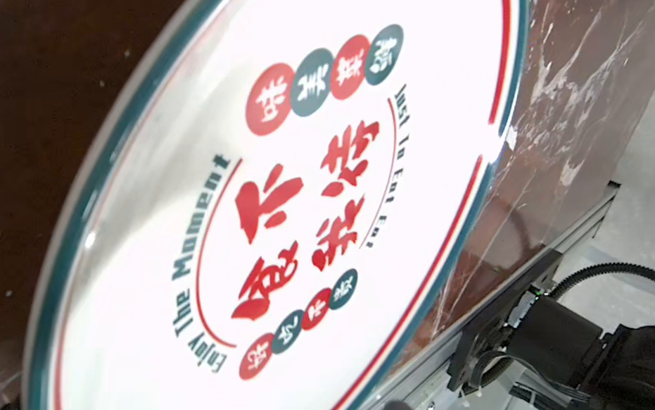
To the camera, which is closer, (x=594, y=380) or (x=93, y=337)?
(x=93, y=337)

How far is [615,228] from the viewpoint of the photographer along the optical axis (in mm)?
763

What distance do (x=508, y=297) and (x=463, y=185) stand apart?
0.28 m

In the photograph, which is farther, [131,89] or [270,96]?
[270,96]

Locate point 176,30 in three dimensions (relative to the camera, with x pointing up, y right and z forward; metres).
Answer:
(0.027, -0.025, 0.074)

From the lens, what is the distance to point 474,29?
0.17m

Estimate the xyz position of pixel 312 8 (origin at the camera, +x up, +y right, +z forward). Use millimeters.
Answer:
(46, -4, 117)

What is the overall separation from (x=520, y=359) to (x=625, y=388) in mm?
81

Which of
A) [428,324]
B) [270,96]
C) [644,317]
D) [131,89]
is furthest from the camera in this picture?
[644,317]

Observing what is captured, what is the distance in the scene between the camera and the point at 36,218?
90mm

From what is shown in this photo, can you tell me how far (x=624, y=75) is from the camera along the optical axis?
469 mm

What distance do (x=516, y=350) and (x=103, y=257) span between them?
47.3 cm

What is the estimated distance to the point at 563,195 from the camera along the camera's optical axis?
1.639ft

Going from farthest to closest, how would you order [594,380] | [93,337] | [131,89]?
1. [594,380]
2. [93,337]
3. [131,89]

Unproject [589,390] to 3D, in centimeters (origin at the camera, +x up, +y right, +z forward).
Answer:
(-13.4, 19.7, 45.8)

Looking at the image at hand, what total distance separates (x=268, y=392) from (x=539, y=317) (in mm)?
368

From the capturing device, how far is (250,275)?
0.497 feet

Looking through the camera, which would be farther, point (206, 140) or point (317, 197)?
point (317, 197)

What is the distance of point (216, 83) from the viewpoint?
0.10 meters

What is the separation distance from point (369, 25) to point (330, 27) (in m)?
0.02

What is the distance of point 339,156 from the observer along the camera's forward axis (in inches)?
6.41

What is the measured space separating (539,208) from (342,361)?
294 mm

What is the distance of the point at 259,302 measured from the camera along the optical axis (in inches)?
6.44
